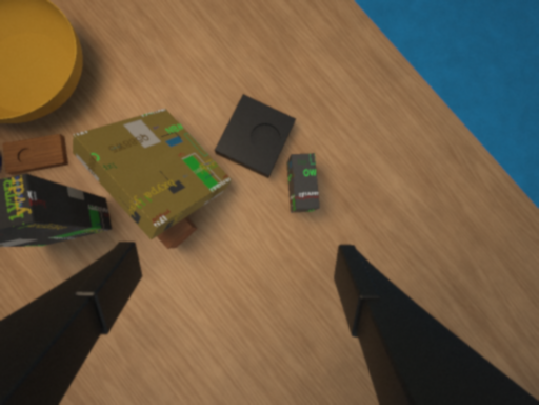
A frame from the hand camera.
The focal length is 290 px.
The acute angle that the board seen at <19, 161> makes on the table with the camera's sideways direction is 12 deg.
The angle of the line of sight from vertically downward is 9 deg.
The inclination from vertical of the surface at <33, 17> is 46 deg.
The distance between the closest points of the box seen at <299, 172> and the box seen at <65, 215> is 0.205m.
